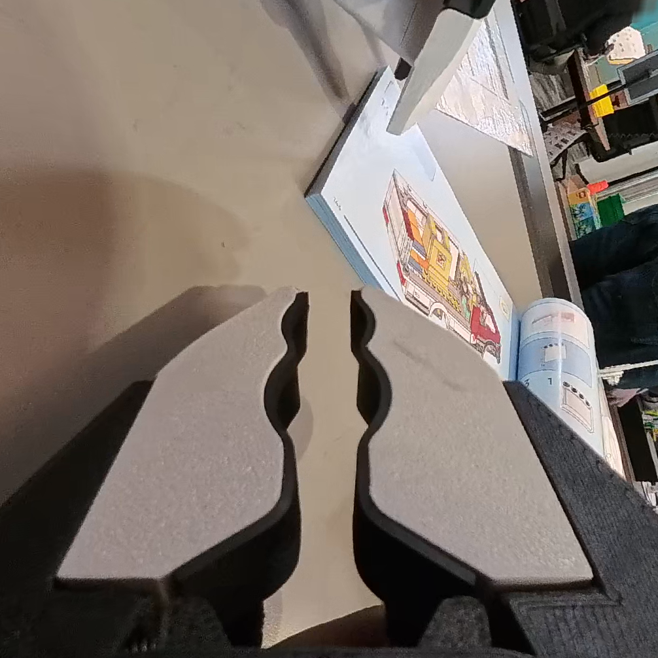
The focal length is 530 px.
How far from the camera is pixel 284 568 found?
78mm

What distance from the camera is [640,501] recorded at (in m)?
0.072

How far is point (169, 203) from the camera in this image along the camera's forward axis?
14.0 cm

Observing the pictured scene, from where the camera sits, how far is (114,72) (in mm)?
135

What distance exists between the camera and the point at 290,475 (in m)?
0.077

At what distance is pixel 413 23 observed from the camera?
0.636 feet

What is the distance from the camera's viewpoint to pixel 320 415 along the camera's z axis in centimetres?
17.1

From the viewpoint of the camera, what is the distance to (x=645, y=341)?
1.099 meters

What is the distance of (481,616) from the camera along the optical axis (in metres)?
0.059
